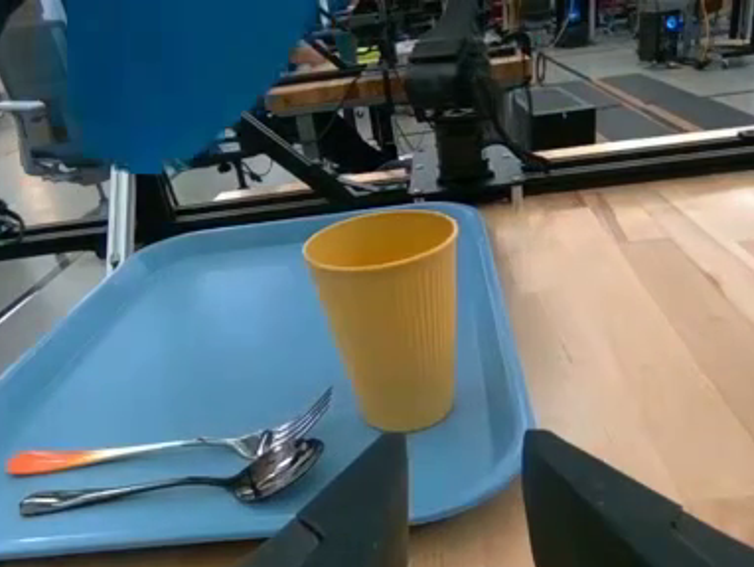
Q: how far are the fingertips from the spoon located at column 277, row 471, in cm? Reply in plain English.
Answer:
Distance is 23.0cm.
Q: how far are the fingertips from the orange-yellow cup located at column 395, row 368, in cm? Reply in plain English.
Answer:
Distance is 22.9cm.
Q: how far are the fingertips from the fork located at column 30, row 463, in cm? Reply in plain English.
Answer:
Distance is 35.5cm.
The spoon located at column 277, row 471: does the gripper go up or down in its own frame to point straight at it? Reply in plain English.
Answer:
Go down.
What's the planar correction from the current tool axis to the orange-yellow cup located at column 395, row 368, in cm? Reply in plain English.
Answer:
You'd move 2.0cm left and 6.9cm down.
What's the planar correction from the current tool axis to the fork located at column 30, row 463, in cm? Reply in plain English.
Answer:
Shift 23.5cm left and 13.4cm down.
